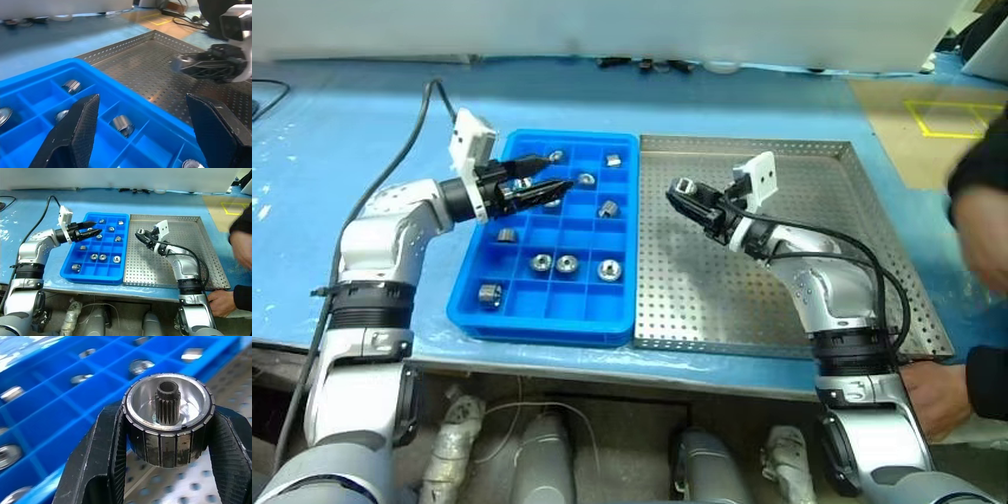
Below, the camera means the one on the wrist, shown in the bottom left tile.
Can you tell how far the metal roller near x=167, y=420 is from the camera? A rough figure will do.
3 inches
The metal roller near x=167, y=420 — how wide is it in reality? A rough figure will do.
1 inch
